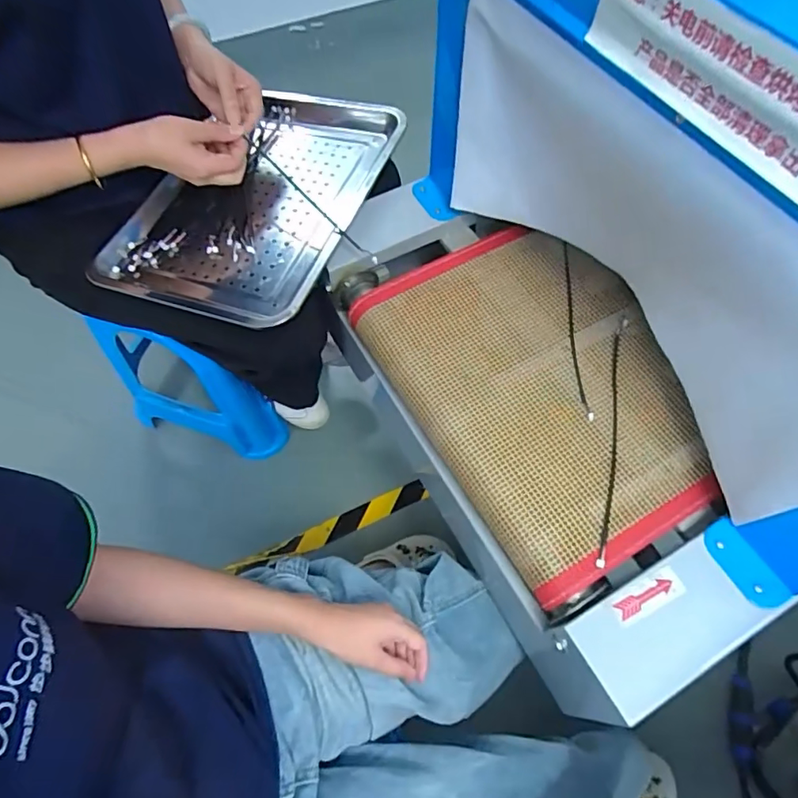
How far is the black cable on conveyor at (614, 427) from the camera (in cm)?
54.5
